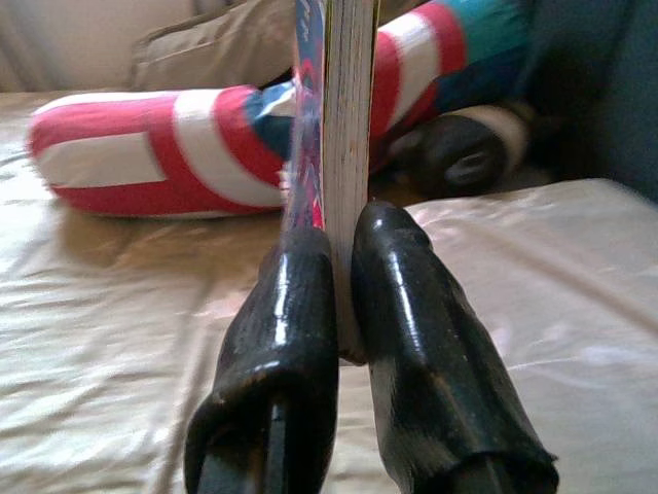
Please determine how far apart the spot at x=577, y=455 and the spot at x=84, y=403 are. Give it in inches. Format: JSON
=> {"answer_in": 19.0}
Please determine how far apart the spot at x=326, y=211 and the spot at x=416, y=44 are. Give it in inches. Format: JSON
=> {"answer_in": 25.5}
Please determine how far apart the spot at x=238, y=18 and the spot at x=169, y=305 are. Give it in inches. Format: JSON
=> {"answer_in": 33.9}
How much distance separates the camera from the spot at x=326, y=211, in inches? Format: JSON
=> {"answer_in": 3.5}
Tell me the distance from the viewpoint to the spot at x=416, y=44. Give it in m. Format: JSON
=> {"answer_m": 0.641}
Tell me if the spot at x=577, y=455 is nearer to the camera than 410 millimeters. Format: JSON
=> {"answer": true}
